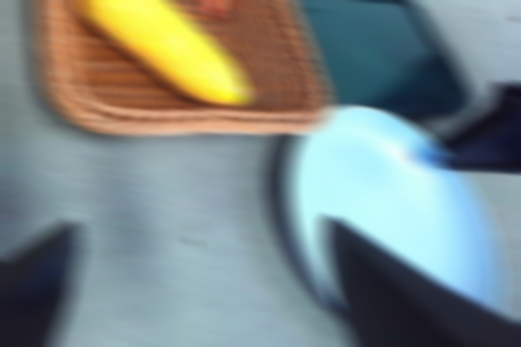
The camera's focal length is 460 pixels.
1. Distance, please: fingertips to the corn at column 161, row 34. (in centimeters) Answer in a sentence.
Measured at the fingertips, my distance to the corn at column 161, row 34 is 21.6 centimetres.
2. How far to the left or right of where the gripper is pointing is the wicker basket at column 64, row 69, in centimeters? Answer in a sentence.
The side-to-side move that centers the gripper on the wicker basket at column 64, row 69 is 7.9 centimetres to the left.
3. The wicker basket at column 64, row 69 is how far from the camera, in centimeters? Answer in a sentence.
Relative to the camera, the wicker basket at column 64, row 69 sits at a depth of 26.0 centimetres.
